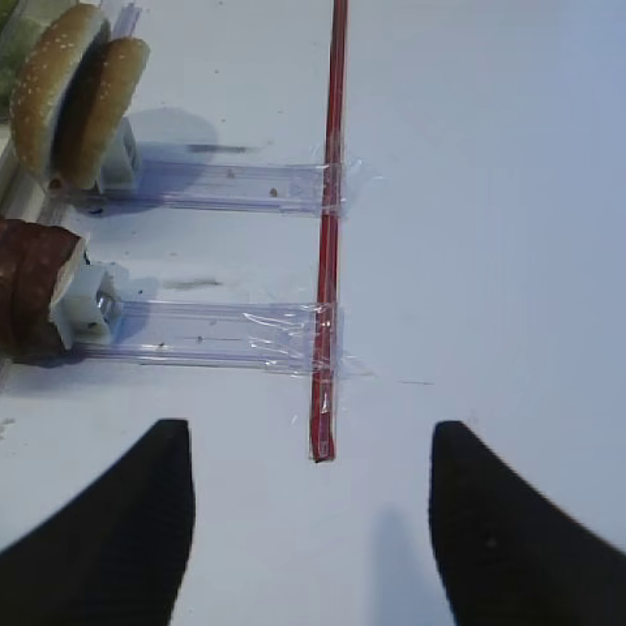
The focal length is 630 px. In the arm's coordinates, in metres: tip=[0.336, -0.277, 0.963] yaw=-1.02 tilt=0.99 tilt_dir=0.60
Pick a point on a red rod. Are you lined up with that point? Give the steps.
Red rod: pixel (329, 235)
Going straight down, the gripper lands at: (336, 611)
Offset right in the picture ≈ -0.001 m
Offset up in the picture ≈ 0.192 m
Picture right, in the arm's axes = (cos(yaw), sin(yaw)) = (cos(-1.02), sin(-1.02)) = (0.523, -0.852)
Picture up, in the arm's axes = (-sin(yaw), cos(yaw)) = (0.852, 0.523)
Move = offset right * picture right + offset up * picture up = -0.001 * (0.523, -0.852) + 0.192 * (0.852, 0.523) = (0.163, 0.101) m
New position = tip + move = (0.336, -0.277) + (0.163, 0.101) = (0.499, -0.176) m
Distance to move = sqrt(0.163^2 + 0.101^2) = 0.192 m
Lined up (within 0.02 m)? 0.192 >= 0.02, so no
